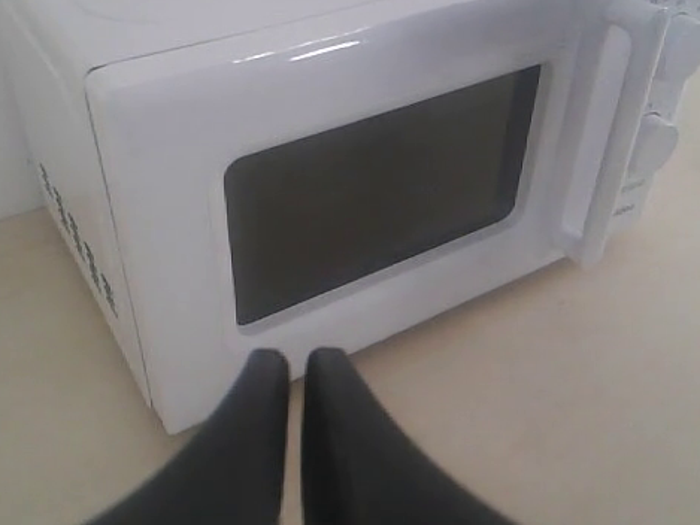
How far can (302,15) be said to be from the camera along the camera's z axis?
0.374m

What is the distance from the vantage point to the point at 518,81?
43.7 cm

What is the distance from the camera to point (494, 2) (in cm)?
39.2

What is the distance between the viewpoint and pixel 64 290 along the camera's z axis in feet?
1.915

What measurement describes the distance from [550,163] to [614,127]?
0.044 meters

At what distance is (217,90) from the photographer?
34.1 centimetres

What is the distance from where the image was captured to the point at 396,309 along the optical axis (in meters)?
0.508

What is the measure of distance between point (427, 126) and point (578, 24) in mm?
105

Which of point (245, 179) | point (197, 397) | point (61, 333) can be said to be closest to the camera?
point (245, 179)

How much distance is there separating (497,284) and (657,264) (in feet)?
0.505

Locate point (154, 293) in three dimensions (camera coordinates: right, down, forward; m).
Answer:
(-0.106, 0.017, 0.393)

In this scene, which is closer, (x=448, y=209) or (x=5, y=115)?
(x=448, y=209)

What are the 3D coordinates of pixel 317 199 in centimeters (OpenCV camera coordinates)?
(-1.9, -3.6, 41.9)

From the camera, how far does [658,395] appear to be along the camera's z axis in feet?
1.679

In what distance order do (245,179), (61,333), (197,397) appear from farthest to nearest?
1. (61,333)
2. (197,397)
3. (245,179)

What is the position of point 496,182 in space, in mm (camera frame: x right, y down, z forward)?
(96, -53, 489)

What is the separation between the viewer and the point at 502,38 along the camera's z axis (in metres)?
0.408

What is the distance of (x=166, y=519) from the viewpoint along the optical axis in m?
0.067

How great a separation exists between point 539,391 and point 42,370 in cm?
34.7

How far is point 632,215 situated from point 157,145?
0.408 metres

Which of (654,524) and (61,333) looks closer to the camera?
(654,524)

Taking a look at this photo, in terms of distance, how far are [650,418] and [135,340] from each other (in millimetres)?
333
